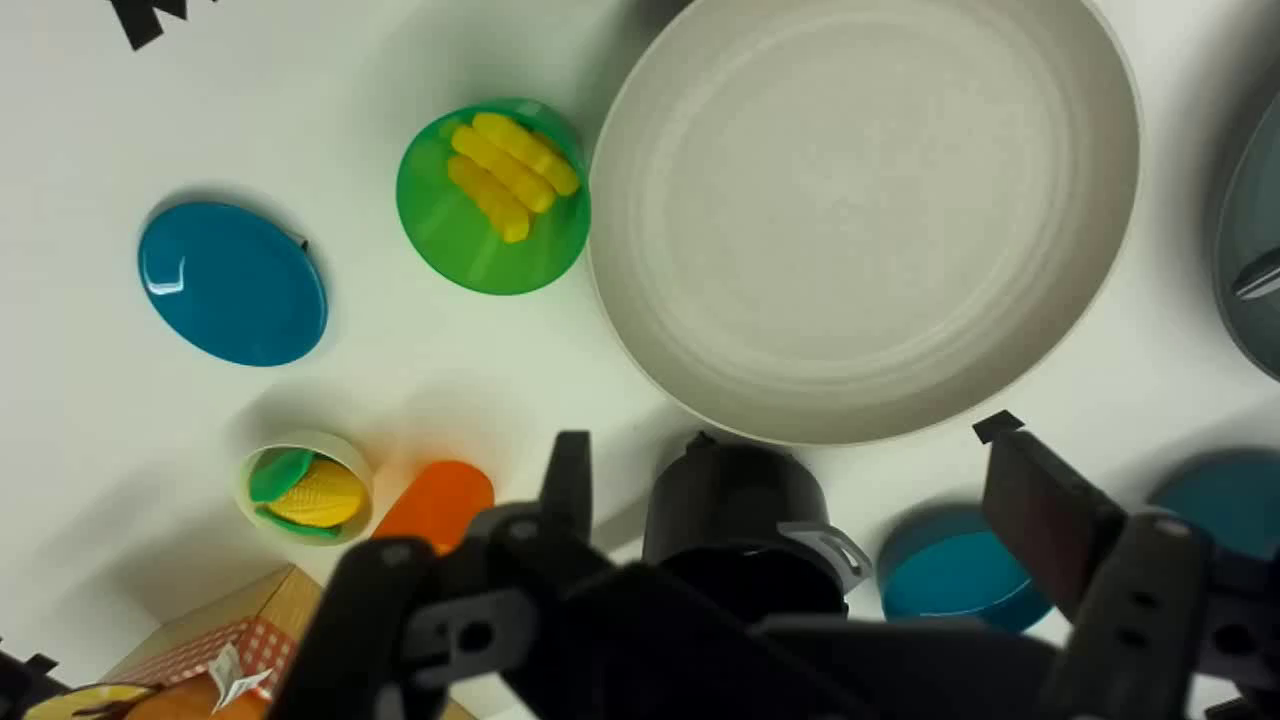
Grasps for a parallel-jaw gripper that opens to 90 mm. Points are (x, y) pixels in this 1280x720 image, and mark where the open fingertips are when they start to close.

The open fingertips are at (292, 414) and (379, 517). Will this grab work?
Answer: Yes

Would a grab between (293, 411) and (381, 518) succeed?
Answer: Yes

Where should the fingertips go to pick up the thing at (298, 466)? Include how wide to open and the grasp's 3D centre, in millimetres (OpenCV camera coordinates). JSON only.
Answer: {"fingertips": [[241, 448], [381, 516]], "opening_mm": 90, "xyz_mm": [-200, 74, 445]}

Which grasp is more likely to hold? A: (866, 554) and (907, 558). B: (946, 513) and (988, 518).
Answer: A

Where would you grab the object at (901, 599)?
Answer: [[860, 540], [942, 598]]

